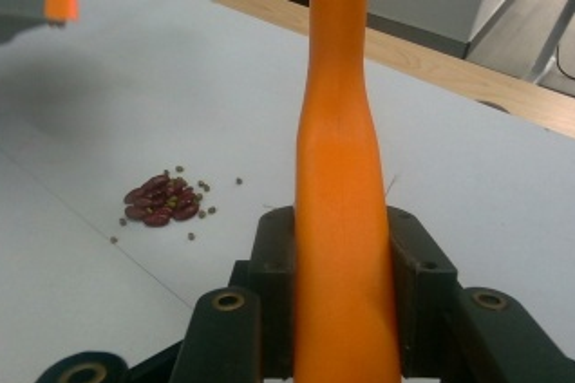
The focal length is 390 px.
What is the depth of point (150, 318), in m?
0.222
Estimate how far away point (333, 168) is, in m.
0.101
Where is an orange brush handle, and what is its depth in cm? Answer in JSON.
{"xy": [346, 340], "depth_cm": 7.9}
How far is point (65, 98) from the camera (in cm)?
34.9
